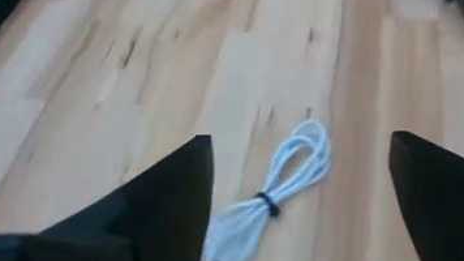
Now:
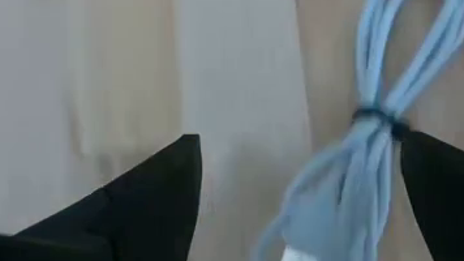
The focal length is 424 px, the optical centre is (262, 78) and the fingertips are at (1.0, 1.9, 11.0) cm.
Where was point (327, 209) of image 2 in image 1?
[225, 230]
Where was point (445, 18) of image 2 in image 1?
[309, 162]
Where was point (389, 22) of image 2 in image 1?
[287, 156]
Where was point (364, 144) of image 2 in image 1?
[253, 207]
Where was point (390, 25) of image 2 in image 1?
[287, 158]
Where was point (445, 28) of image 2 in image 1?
[309, 167]
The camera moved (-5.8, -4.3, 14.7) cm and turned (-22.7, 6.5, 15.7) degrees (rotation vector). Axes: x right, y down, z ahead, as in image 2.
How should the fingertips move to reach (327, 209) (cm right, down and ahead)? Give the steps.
In image 1: (225, 230)
Lens distortion: small
Corrected for the turn = (225, 230) rotated by (22.7, -6.5, -15.7) degrees = (198, 69)
Shift in y = 69 - 209 = -140 px
Pixels from centre = 69 - 78 = -9 px
Depth = (focal length × move down - pixels from centre × move ahead) / shift = (424 × (-4.3) - (-9) × 14.7) / (-140) = (-1823.2 - (-132.3)) / (-140) = -1690.9 / (-140) = 12.1 cm
Right of the camera = (x - centre x) × depth / focal length = (327 - 262) × 12.1 / 424 = 1.9 cm
Down from the camera = (y - centre y) × depth / focal length = (209 - 78) × 12.1 / 424 = 3.7 cm
Offset = (right, down, depth) - fingertips = (1.9, 3.7, 12.1) - (1.0, 1.9, 11.0) = (0.9, 1.8, 1.1) cm
If I closed now, would that point be between the fingertips? no
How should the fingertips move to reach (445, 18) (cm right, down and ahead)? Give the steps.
In image 1: (309, 162)
Lens distortion: small
Corrected for the turn = (309, 162) rotated by (22.7, -6.5, -15.7) degrees = (259, -16)
Shift in x = 259 - 445 = -186 px
Pixels from centre = 259 - 262 = -3 px
Depth = (focal length × move right - pixels from centre × move ahead) / shift = (424 × (-5.8) - (-3) × 14.7) / (-186) = (-2459.2 - (-44.1)) / (-186) = -2415.1 / (-186) = 13.0 cm
Right of the camera = (x - centre x) × depth / focal length = (445 - 262) × 13.0 / 424 = 5.6 cm
Down from the camera = (y - centre y) × depth / focal length = (18 - 78) × 13.0 / 424 = -1.8 cm
Offset = (right, down, depth) - fingertips = (5.6, -1.8, 13.0) - (1.0, 1.9, 11.0) = (4.6, -3.7, 2.0) cm
If I closed now, would that point be between the fingertips? no
